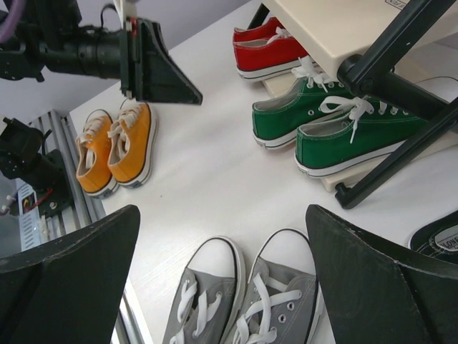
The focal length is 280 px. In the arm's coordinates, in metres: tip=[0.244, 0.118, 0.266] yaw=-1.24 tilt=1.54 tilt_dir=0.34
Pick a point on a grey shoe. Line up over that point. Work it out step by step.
Grey shoe: pixel (282, 308)
Where the gripper would land: (267, 300)
Error right in the picture ≈ 0.013 m
Error up in the picture ≈ -0.005 m
Picture right, in the arm's axes = (cos(yaw), sin(yaw)) = (cos(-1.24), sin(-1.24)) = (0.325, -0.946)
Picture up, in the arm's axes = (-sin(yaw), cos(yaw)) = (0.946, 0.325)
Move = error right × picture right + error up × picture up = 0.013 × (0.325, -0.946) + (-0.005) × (0.946, 0.325) = (-0.001, -0.014) m
Goal = tip + move = (0.244, 0.118) + (-0.001, -0.014) = (0.243, 0.104) m
Length of the move = √((-0.001)² + (-0.014)²) = 0.014 m
Lined up already (within 0.02 m)? 0.014 < 0.02, so yes
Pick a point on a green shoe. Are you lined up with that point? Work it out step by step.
Green shoe: pixel (331, 146)
Where the gripper would land: (267, 300)
Error right in the picture ≈ 0.103 m
Error up in the picture ≈ 0.181 m
Picture right, in the arm's axes = (cos(yaw), sin(yaw)) = (cos(-1.24), sin(-1.24)) = (0.325, -0.946)
Picture up, in the arm's axes = (-sin(yaw), cos(yaw)) = (0.946, 0.325)
Move = error right × picture right + error up × picture up = 0.103 × (0.325, -0.946) + 0.181 × (0.946, 0.325) = (0.205, -0.039) m
Goal = tip + move = (0.244, 0.118) + (0.205, -0.039) = (0.449, 0.079) m
Length of the move = √(0.205² + (-0.039)²) = 0.209 m
Lined up (within 0.02 m)? 0.209 ≥ 0.02, so no
